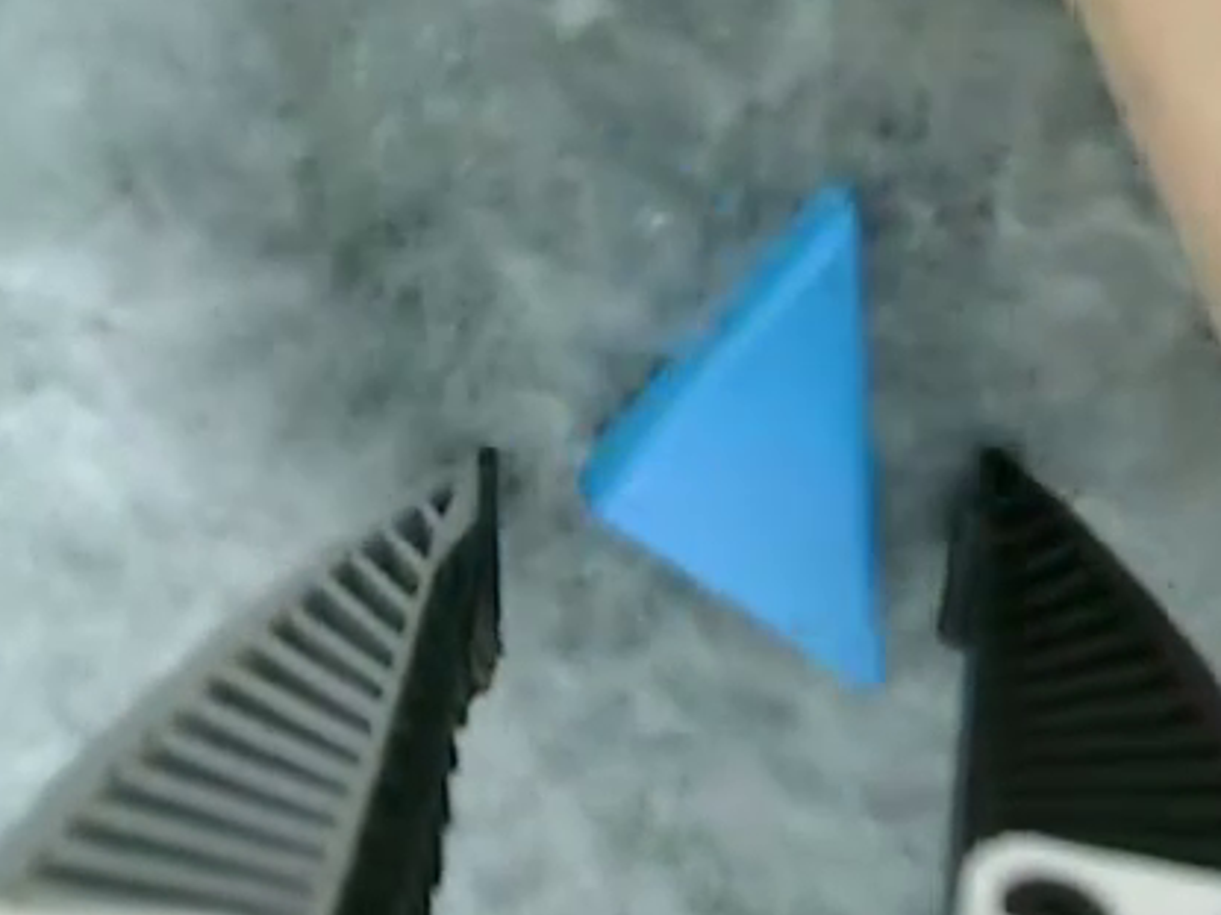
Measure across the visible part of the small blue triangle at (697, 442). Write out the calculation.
True span ≈ 2.5 cm
Edge pixels: (593, 447), (872, 434)
Span in pixels = √((872 - 593)² + (447 - 434)²) = 279 px
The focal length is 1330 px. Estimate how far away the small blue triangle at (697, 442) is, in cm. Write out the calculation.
Distance = focal length · true span / span in pixels = 1330 · 2.5 / 279 = 11.9 cm
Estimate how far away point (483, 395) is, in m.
0.12
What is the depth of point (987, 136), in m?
0.11
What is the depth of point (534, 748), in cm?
13.4
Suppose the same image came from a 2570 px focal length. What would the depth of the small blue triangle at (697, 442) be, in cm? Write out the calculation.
Distance = focal length · true span / span in pixels = 2570 · 2.5 / 279 = 23.0 cm
